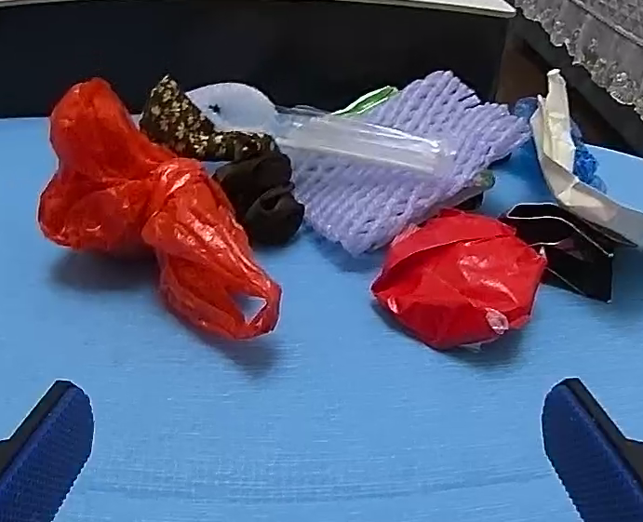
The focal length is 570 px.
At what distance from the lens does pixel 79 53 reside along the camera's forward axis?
0.379 meters

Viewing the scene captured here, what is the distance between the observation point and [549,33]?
1.364 meters

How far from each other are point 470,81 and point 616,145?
91.7cm

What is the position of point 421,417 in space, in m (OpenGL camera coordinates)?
(0.040, -0.063, -0.222)

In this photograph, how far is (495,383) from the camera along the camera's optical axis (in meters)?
0.237

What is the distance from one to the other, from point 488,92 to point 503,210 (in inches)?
4.73

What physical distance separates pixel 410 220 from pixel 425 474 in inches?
5.33

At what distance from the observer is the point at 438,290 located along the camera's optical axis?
25.1 cm

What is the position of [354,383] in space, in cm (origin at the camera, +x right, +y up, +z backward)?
(1.3, -5.1, -23.4)

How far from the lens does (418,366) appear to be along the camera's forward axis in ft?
0.798

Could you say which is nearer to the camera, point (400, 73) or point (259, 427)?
point (259, 427)

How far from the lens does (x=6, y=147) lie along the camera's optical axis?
14.60 inches

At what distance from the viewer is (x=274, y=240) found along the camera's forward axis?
30.1 centimetres

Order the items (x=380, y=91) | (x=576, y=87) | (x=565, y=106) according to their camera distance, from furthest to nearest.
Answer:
(x=576, y=87), (x=380, y=91), (x=565, y=106)

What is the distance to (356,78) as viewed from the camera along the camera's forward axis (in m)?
0.399

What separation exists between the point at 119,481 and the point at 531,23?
1.662m

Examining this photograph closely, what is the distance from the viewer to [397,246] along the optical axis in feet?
0.901

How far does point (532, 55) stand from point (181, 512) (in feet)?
5.728

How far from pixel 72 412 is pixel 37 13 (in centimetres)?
37.1

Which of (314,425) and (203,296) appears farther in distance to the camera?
(203,296)

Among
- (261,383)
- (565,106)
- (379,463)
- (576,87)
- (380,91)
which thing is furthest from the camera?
(576,87)

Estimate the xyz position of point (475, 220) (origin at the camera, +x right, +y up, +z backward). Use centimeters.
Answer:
(7.7, 2.0, -28.1)

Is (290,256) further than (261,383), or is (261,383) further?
(290,256)
